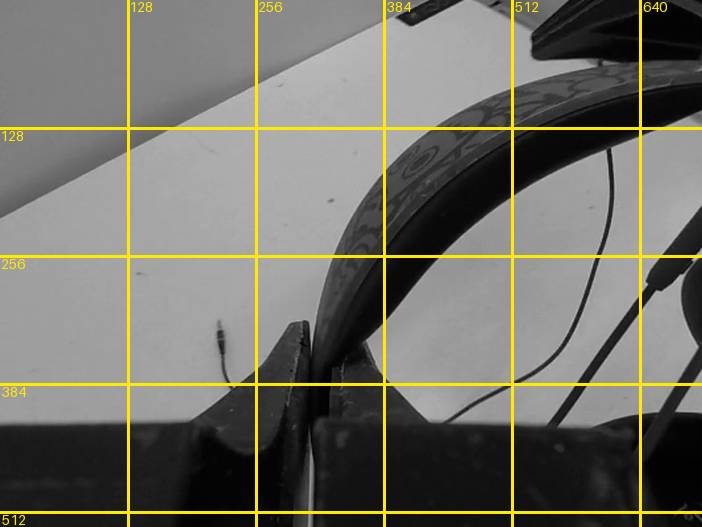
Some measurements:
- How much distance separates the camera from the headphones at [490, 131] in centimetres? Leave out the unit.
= 10.2
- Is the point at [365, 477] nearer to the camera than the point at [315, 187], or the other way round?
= point at [365, 477]
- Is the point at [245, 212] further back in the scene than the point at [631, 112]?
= yes
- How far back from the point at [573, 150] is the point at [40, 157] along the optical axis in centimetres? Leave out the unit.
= 44.8
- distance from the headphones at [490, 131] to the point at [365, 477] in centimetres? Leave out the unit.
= 8.4
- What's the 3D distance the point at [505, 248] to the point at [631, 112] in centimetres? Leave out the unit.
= 41.7
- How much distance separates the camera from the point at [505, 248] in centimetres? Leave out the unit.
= 50.5
